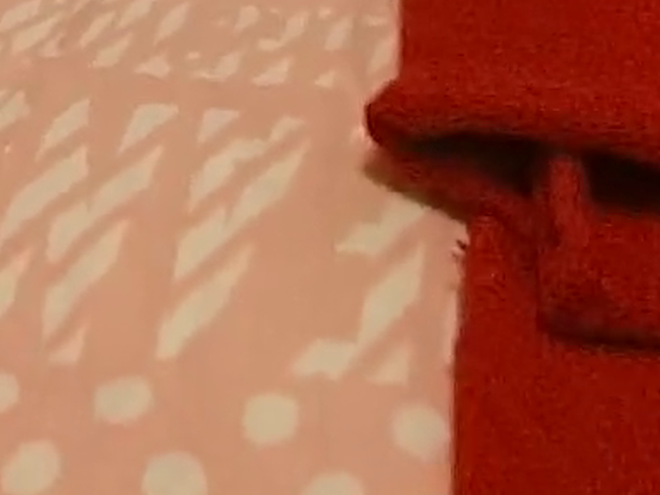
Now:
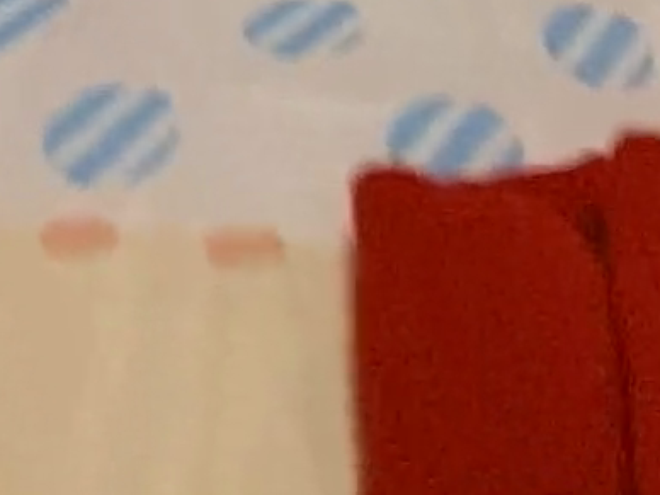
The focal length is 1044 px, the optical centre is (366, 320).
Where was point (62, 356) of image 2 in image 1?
out of view
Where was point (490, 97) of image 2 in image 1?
out of view
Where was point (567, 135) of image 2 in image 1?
out of view
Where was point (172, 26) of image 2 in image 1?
out of view
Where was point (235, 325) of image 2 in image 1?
out of view
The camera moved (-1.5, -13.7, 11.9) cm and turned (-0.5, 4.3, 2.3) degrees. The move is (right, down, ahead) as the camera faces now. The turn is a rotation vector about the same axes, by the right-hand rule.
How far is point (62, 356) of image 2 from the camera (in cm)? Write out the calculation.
In image 1: out of view, so can't triangulate
Depth ≈ 18.1 cm
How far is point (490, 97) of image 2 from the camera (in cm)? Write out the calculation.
In image 1: out of view, so can't triangulate
Depth ≈ 23.8 cm
